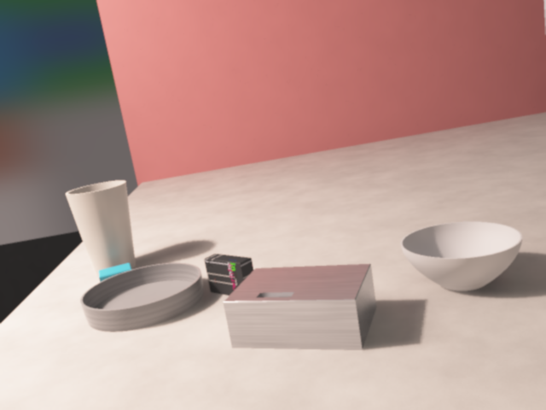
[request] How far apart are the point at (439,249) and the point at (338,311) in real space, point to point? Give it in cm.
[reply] Roughly 16.4cm.
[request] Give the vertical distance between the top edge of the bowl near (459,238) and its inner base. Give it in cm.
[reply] Roughly 3.5cm.
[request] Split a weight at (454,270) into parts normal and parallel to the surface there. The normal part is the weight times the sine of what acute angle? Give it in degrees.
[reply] Roughly 26 degrees.
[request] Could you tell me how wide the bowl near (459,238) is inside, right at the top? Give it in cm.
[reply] Roughly 9.4cm.
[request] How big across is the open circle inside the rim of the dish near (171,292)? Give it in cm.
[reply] Roughly 11.4cm.
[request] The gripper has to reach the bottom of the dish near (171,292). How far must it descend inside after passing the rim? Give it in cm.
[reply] Roughly 1.9cm.
